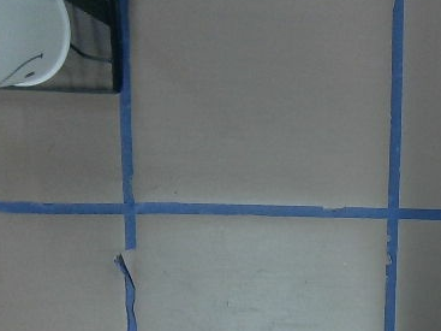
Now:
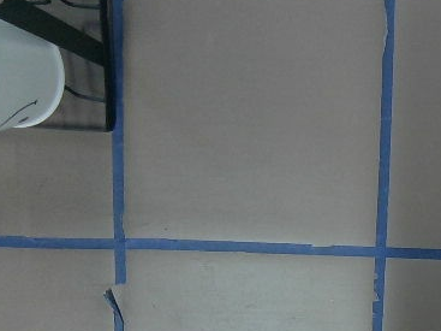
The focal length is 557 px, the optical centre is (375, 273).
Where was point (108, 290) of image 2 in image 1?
[119, 256]
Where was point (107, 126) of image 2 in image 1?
[114, 88]
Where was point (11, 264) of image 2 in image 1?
[20, 230]
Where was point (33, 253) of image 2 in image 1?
[42, 219]
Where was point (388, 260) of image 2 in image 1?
[401, 222]
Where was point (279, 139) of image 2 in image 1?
[288, 98]
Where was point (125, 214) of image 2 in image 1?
[134, 178]
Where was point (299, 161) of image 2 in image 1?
[309, 121]
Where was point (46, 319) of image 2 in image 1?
[56, 286]
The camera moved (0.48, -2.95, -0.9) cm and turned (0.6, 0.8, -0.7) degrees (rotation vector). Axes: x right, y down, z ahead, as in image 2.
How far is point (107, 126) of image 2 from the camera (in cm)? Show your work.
In image 1: (114, 88)
Lens distortion: small
Without the rotation = (114, 88) rotated by (-0.6, -0.8, 0.7) degrees = (108, 90)
Parallax in y = 90 - 126 = -36 px
Pixels from centre = 90 - 273 = -183 px
Depth = (focal length * move down - pixels from centre * move ahead) / parallax = (557 * (-2.95) - (-183) * (-0.9)) / (-36) = (-1643.15 - 164.7) / (-36) = -1807.85 / (-36) = 50.2 cm
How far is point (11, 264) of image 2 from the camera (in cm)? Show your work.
In image 1: (20, 230)
Lens distortion: small
Without the rotation = (20, 230) rotated by (-0.6, -0.8, 0.7) degrees = (10, 231)
Parallax in y = 231 - 264 = -33 px
Pixels from centre = 231 - 273 = -42 px
Depth = (focal length * move down - pixels from centre * move ahead) / parallax = (557 * (-2.95) - (-42) * (-0.9)) / (-33) = (-1643.15 - 37.8) / (-33) = -1680.95 / (-33) = 50.9 cm
